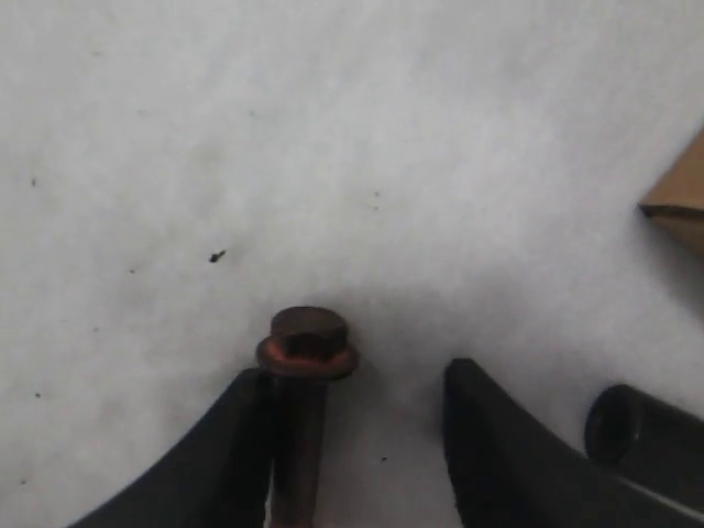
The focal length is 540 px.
Need depth of the white cloth seen at <330, 132> from the camera. (in cm)
11.0 cm from the camera.
How far is the bolt seen at <309, 340> to the white cloth seen at <330, 132> in cm?
Looks like 4.2 cm.
How far off is the bolt seen at <309, 340> from whoever took this picture in cm?
Depth: 10.2 cm.
Which is further off, pixel <293, 220> or pixel <216, 421>?
That would be pixel <293, 220>.
How far back from the lens is pixel <95, 271> in cm?
I'd say 11.6 cm.
Kindly provide the distance between pixel <372, 289> and pixel <529, 66>. (in cm)
I get 5.5 cm.
In three-dimensional space, how far apart are pixel <216, 421> and pixel <293, 220> in cm?
roughly 4.2 cm
I'm wondering how far pixel <510, 266> is from pixel <95, 271>. (in cm)
8.8 cm
